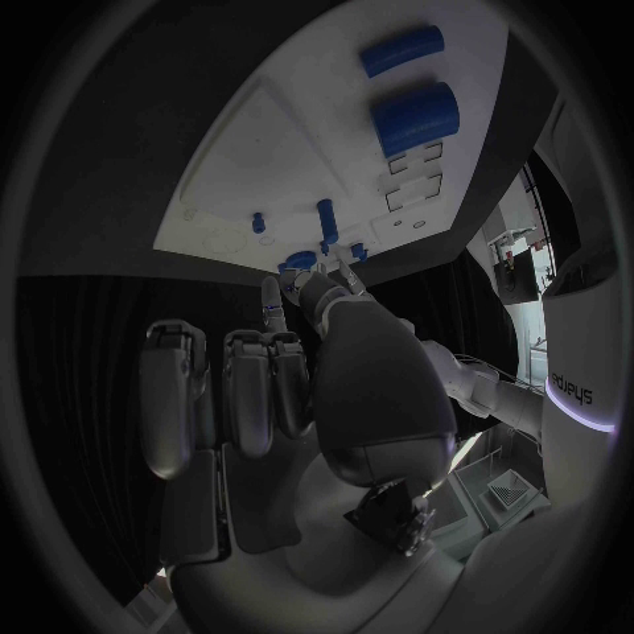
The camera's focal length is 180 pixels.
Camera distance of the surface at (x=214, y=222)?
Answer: 7.0 in
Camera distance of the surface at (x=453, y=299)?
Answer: 45.4 in
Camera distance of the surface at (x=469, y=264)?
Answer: 42.5 in
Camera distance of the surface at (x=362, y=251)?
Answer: 12.3 in
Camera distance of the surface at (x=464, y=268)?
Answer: 43.3 in
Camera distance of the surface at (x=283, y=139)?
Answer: 3.9 in
